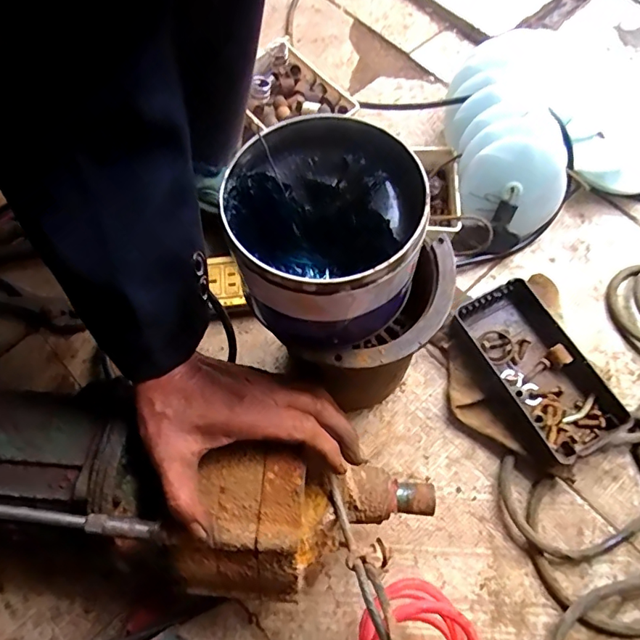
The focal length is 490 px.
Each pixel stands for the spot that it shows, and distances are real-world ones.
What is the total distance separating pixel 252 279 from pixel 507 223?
1.241ft

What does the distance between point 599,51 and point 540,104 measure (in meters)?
0.258

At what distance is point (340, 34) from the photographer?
724 mm

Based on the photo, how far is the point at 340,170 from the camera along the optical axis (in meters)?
0.326

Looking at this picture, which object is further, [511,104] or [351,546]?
[511,104]

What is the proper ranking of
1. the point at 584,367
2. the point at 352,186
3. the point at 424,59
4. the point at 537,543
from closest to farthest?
1. the point at 352,186
2. the point at 537,543
3. the point at 584,367
4. the point at 424,59

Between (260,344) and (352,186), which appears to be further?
(260,344)

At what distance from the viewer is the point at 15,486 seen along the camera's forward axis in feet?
1.213

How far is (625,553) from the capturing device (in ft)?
1.519

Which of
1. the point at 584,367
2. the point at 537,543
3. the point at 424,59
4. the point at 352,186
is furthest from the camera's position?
the point at 424,59

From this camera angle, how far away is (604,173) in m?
0.596

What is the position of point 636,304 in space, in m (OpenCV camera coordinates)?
(0.356, -0.018, 0.555)

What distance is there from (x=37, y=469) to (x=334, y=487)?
0.225 meters

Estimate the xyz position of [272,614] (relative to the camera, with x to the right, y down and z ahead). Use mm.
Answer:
(-44, 270, 453)

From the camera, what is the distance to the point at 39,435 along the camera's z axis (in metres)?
0.386

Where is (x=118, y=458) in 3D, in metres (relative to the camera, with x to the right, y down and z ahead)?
(-0.146, 0.100, 0.359)

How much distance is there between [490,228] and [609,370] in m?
0.198

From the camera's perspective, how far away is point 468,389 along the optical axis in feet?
1.674

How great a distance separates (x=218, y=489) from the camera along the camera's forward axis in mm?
349

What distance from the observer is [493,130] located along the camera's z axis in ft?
1.786

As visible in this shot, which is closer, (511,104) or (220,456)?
(220,456)

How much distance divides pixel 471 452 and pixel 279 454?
0.236 m

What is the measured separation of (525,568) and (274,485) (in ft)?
0.901
